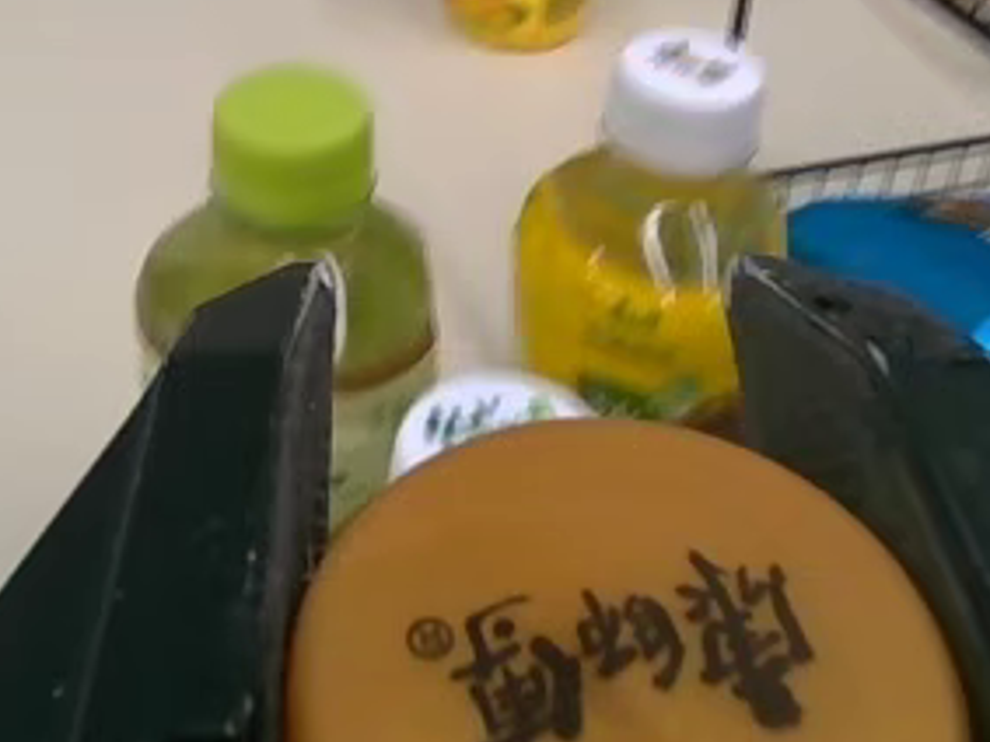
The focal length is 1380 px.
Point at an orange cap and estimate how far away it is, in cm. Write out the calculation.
Pixel: (631, 726)
Edge pixels: (288, 713), (963, 713)
Span in the image = 963 - 288 = 675 px
Real span ≈ 3.1 cm
Depth = focal length * real span / span in the image = 1380 * 3.1 / 675 = 6.3 cm
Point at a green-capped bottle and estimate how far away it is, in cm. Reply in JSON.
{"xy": [295, 152], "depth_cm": 24.1}
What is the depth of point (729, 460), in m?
0.07
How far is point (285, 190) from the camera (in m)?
0.24
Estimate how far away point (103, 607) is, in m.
0.06
